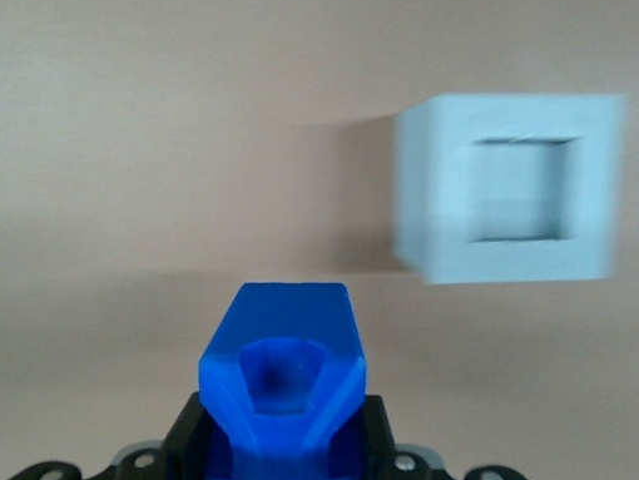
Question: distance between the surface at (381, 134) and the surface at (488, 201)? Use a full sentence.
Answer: Measured point to point, the surface at (381, 134) and the surface at (488, 201) are 9 centimeters apart.

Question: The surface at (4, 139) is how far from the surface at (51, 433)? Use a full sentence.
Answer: The segment joining the surface at (51, 433) and the surface at (4, 139) has a length of 19 centimeters.

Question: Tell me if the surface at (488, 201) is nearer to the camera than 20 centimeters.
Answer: Nope

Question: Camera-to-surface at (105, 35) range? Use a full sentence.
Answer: Along the camera's viewing axis, the surface at (105, 35) is 28 centimeters out.

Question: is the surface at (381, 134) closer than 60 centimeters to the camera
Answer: Yep

